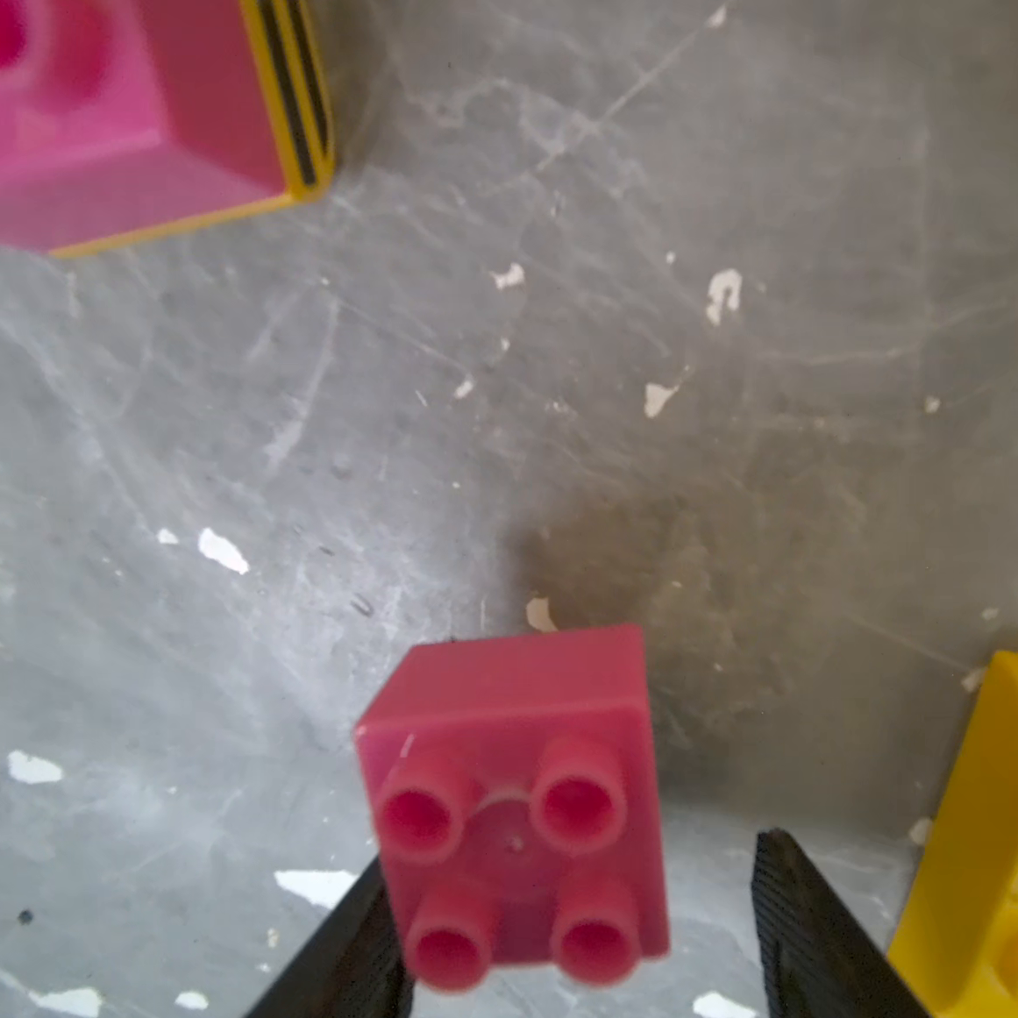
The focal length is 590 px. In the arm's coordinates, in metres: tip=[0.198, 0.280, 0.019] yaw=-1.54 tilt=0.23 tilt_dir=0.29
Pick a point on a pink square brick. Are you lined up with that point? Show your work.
Pink square brick: at (504, 731)
Where the gripper would land: (588, 797)
Error right in the image ≈ -0.007 m
Error up in the image ≈ 0.037 m
Image right, in the arm's axes = (cos(yaw), sin(yaw)) = (cos(-1.54), sin(-1.54)) = (0.031, -1.000)
Image up, in the arm's axes = (-sin(yaw), cos(yaw)) = (1.000, 0.031)
Move = error right × image right + error up × image up = -0.007 × (0.031, -1.000) + 0.037 × (1.000, 0.031) = (0.037, 0.008) m
New position = tip + move = (0.198, 0.280) + (0.037, 0.008) = (0.235, 0.288) m
Distance to move = √(0.037² + 0.008²) = 0.038 m
Lined up (within 0.02 m)? 0.038 ≥ 0.02, so no
